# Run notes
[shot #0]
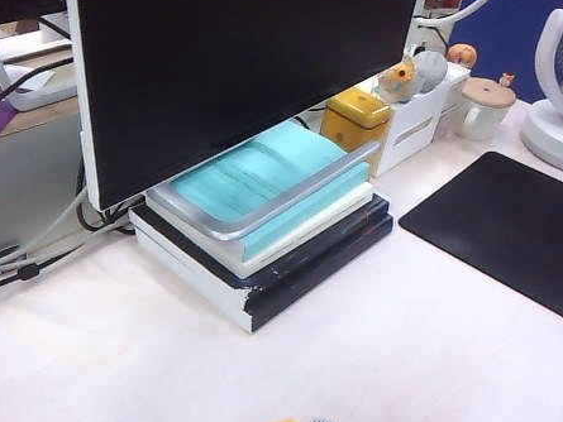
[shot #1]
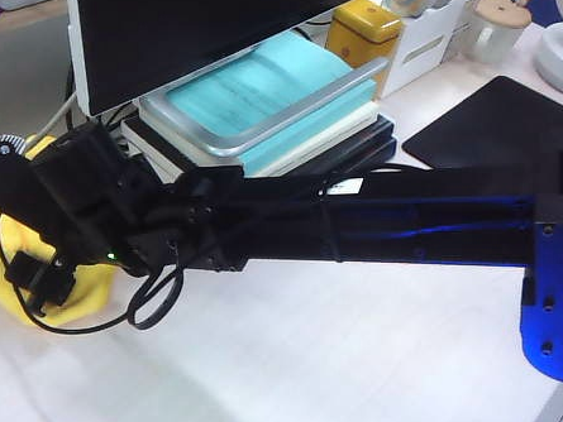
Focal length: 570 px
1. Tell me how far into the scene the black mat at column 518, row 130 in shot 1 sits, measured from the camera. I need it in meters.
0.904 m
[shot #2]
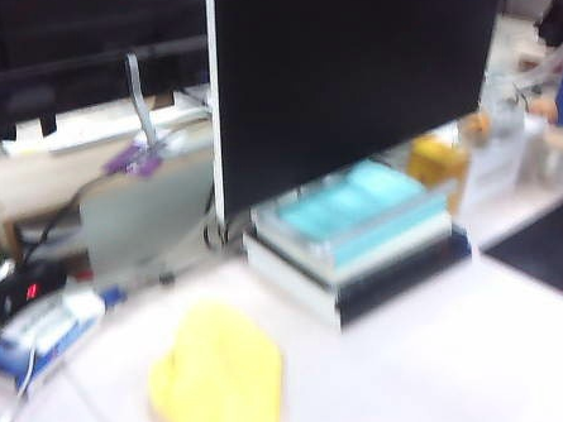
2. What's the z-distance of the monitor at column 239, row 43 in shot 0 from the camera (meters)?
0.549 m
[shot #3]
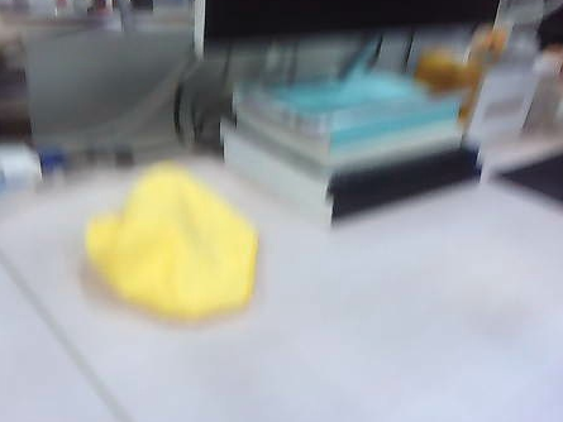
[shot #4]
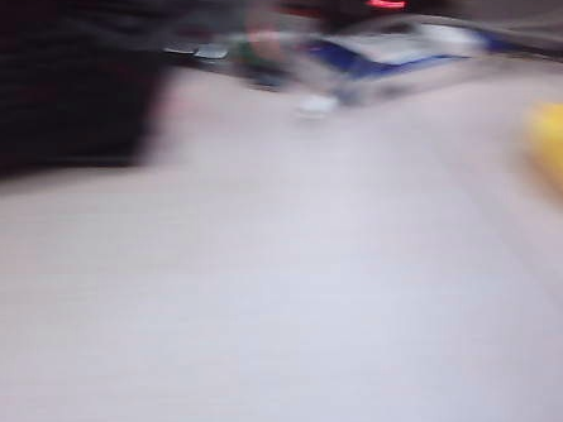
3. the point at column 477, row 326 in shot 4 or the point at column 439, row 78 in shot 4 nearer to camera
the point at column 477, row 326 in shot 4
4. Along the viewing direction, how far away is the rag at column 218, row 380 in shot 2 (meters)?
0.640 m
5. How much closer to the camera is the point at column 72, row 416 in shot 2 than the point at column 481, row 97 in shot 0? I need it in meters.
0.396 m
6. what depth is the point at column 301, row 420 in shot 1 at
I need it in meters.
0.507 m
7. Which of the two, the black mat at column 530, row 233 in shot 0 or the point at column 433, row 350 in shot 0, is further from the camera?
the black mat at column 530, row 233 in shot 0
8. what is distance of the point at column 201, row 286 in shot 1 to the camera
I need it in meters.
0.596 m
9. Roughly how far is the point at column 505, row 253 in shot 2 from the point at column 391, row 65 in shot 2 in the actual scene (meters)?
0.384 m
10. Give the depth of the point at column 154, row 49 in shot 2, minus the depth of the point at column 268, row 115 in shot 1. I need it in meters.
0.259 m
